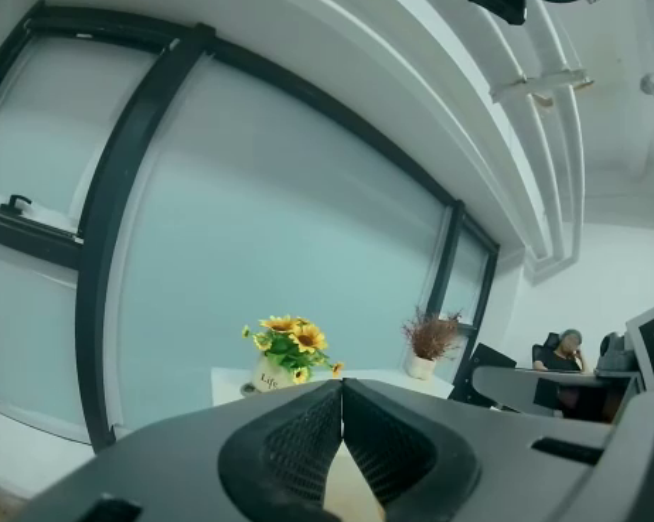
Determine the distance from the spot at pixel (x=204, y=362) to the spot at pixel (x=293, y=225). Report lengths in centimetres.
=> 65.3
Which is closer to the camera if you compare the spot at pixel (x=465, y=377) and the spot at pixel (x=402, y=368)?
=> spot at pixel (x=465, y=377)
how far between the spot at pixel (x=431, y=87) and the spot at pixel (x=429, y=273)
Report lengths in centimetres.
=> 107.7
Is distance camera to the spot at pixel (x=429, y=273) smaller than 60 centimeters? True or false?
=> false
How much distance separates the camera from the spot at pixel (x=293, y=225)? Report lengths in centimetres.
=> 86.9
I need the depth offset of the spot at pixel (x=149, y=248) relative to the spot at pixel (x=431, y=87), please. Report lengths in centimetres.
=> -14.8
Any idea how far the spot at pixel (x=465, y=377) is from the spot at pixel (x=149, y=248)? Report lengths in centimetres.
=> 87.9
